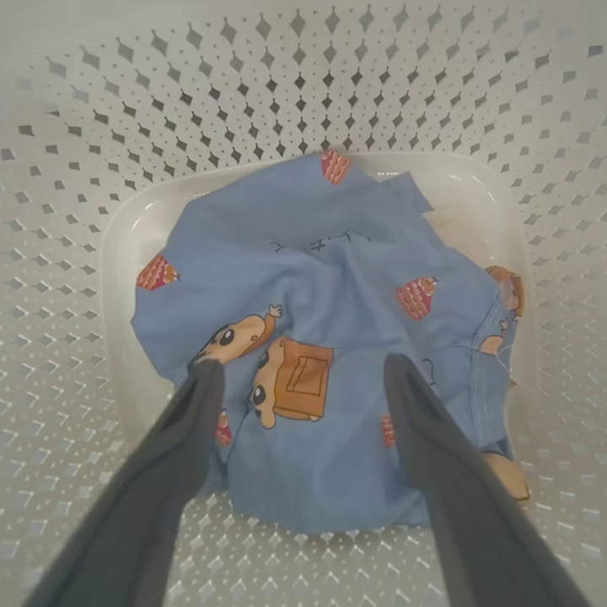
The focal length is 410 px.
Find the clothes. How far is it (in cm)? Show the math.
Position in the image: (317, 279)
Edge pixels: (316, 155), (345, 530)
Apparent size = sqrt((345 - 316)**2 + (530 - 155)**2) = 376 px
Physical size ~ 18.3 cm
Depth = focal length * physical size / apparent size = 410 * 18.3 / 376 = 20.0 cm
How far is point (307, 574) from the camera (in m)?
0.165
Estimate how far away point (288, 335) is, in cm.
18.7
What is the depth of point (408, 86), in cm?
17.9
